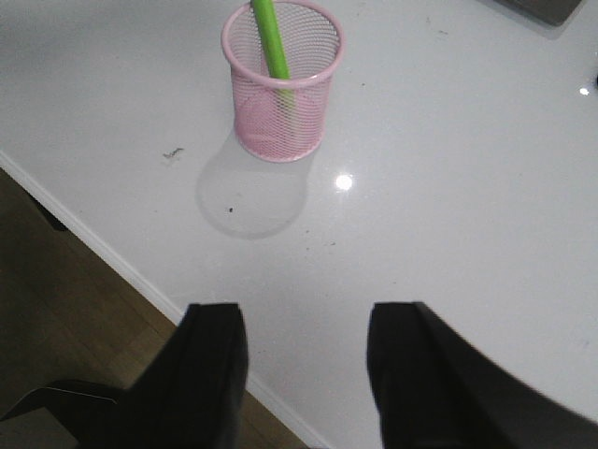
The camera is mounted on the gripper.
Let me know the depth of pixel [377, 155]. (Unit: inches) 16 in.
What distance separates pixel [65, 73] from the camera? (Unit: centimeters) Approximately 43 cm.
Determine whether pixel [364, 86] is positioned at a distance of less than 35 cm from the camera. no
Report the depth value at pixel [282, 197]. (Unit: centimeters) That's 38 cm.
